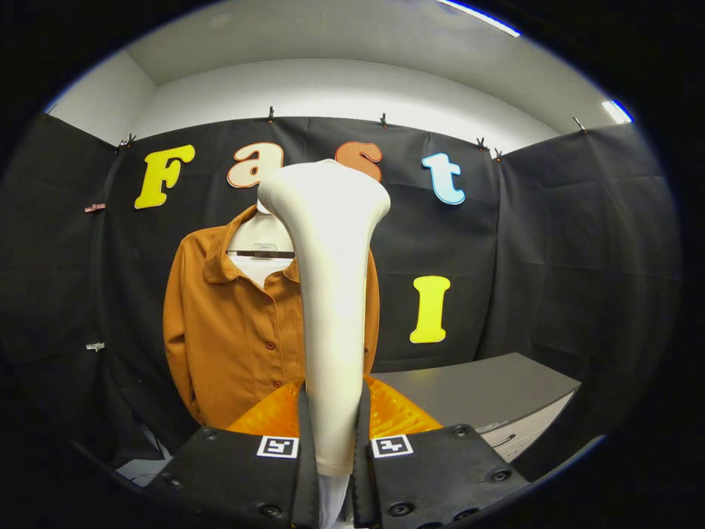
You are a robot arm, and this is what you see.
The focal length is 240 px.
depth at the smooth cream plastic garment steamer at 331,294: 10.9 centimeters
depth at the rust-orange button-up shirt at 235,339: 38.0 centimeters
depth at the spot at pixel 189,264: 38.5 centimeters
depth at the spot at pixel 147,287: 66.9 centimeters
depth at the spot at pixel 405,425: 7.7 centimeters
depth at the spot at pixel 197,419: 35.9 centimeters
